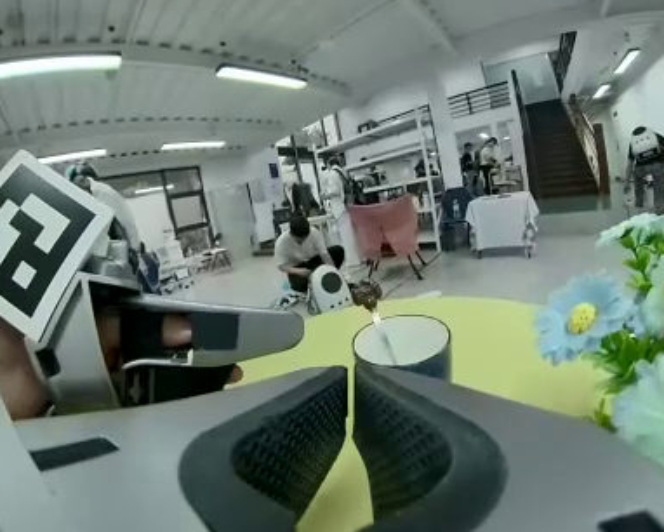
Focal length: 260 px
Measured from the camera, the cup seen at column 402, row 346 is 0.208 m away.
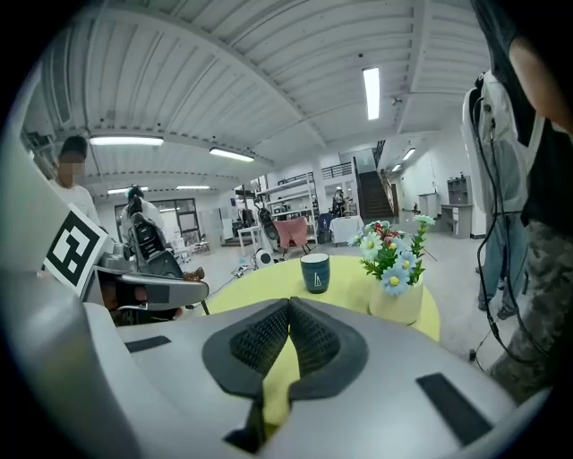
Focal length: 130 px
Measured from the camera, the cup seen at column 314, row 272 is 0.343 m away.
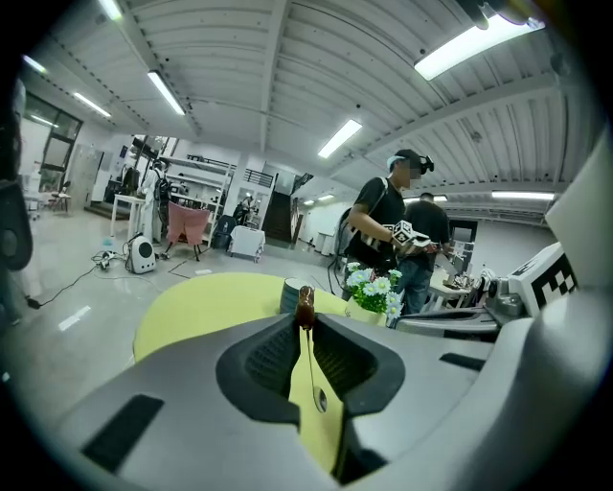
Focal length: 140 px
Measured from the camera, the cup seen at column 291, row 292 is 0.330 m away.
